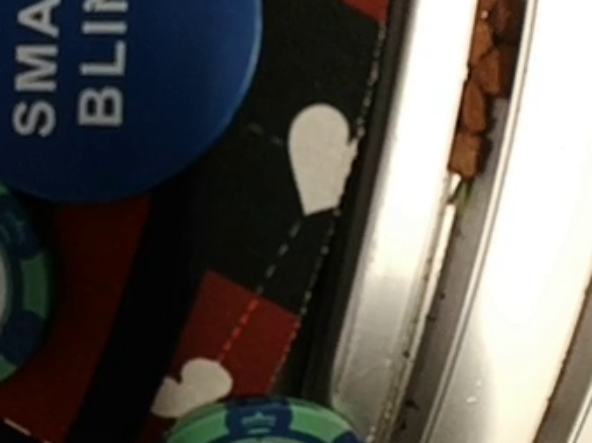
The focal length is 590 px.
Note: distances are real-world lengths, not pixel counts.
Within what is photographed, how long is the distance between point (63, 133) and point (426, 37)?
2.06 inches

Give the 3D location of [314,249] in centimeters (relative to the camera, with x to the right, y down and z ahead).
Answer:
(0.3, 0.4, 8.4)

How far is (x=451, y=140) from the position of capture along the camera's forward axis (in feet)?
0.275

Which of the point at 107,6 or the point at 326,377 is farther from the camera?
the point at 326,377

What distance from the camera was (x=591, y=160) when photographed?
0.281 ft

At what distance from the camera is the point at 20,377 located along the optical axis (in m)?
0.086

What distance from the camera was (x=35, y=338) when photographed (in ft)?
0.266

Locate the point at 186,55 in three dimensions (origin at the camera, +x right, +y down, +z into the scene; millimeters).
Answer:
(-14, -21, 73)

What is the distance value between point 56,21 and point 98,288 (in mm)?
39

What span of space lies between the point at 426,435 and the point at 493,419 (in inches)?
0.48

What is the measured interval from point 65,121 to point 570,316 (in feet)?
0.275

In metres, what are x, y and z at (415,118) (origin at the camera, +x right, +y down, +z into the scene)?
(0.017, -0.015, 0.083)

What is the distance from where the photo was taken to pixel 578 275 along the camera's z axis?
0.090m

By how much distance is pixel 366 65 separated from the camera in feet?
0.256

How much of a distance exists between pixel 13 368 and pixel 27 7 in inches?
2.12

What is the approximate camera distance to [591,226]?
8.8cm

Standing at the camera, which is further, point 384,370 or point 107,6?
point 384,370

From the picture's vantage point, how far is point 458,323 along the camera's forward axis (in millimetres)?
90

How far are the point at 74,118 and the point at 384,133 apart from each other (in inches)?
1.71

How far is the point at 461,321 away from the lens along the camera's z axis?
0.295 ft
